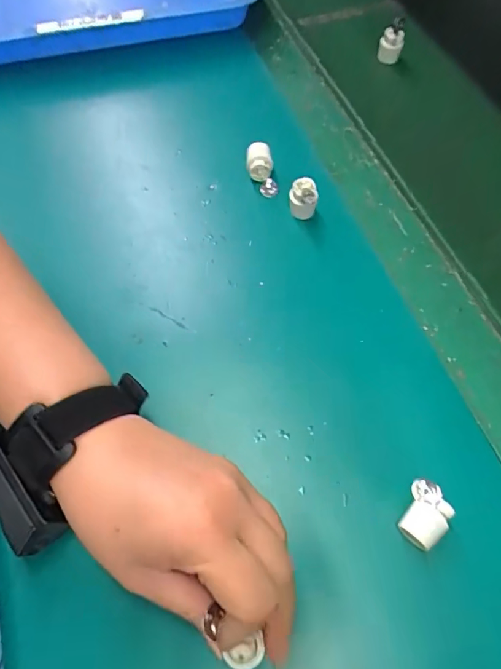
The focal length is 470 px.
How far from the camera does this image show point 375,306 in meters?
0.337

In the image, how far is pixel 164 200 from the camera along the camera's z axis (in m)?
0.394

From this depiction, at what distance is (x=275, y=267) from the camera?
1.169 feet

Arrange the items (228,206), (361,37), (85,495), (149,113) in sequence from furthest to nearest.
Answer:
1. (361,37)
2. (149,113)
3. (228,206)
4. (85,495)

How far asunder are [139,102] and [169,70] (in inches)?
1.98

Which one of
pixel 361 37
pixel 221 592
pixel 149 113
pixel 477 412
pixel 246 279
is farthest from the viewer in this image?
pixel 361 37

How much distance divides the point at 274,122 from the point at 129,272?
199mm

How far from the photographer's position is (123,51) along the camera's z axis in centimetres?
48.8

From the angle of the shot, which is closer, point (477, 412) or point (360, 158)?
point (477, 412)

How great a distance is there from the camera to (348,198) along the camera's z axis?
15.32 inches

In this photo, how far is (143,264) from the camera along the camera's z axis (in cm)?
36.3

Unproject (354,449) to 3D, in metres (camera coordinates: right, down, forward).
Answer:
(0.066, 0.072, 0.295)

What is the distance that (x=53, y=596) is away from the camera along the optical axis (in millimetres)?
263

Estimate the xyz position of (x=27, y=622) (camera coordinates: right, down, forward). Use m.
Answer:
(-0.123, 0.159, 0.257)

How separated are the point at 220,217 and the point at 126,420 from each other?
19.8cm

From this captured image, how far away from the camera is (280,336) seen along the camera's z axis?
1.087 ft

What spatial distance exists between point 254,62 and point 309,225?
19.3 centimetres

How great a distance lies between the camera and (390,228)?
37.2 centimetres

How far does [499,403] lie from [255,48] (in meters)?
0.400

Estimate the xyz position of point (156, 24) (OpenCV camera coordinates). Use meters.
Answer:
(-0.092, -0.305, 0.460)

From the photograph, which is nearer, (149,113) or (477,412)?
(477,412)

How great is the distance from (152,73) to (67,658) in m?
0.503

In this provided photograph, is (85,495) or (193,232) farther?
(193,232)
